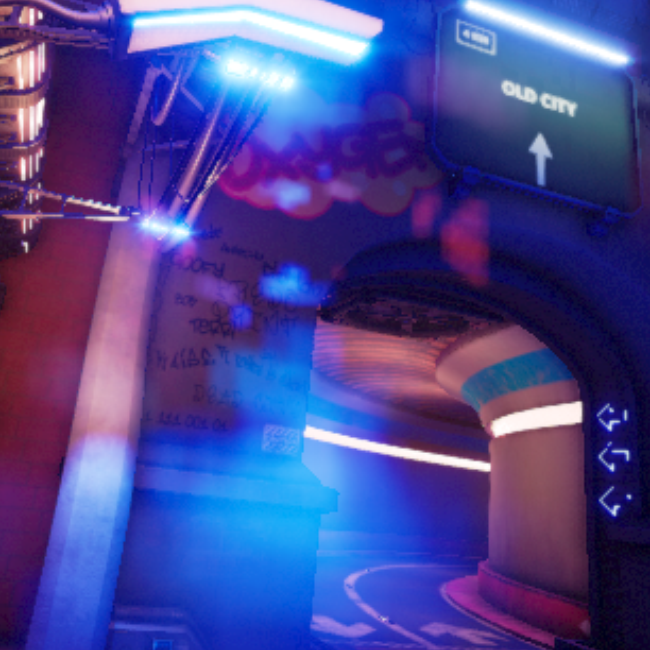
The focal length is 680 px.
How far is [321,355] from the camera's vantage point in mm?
42658

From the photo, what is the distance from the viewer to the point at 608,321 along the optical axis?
2434cm

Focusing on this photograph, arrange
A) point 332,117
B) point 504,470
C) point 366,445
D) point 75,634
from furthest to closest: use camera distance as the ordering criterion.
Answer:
1. point 366,445
2. point 504,470
3. point 332,117
4. point 75,634

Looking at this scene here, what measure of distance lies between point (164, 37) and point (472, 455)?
67.7 meters

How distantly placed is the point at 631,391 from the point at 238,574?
1579 cm

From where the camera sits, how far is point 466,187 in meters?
19.7

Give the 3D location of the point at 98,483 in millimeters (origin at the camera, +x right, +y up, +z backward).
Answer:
(-3747, -2511, -11420)

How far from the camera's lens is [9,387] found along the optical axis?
16.4 metres

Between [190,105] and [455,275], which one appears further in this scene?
[455,275]

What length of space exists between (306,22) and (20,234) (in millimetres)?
14137

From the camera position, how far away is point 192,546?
49.6 ft

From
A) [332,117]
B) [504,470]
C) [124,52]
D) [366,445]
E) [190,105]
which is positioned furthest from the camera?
[366,445]

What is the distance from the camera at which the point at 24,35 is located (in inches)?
216

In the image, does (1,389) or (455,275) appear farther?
(455,275)

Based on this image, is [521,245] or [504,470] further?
[504,470]

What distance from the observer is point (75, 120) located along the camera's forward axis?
58.9ft

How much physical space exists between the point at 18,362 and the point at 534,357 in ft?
67.2

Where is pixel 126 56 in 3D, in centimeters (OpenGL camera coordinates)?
(-96, 130, -308)

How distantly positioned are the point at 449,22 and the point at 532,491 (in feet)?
66.6

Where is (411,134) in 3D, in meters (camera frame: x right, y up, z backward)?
(2.52, 5.74, -19.77)

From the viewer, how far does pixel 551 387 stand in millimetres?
29264

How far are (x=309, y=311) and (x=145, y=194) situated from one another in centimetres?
522

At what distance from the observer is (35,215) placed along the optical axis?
10.0 m
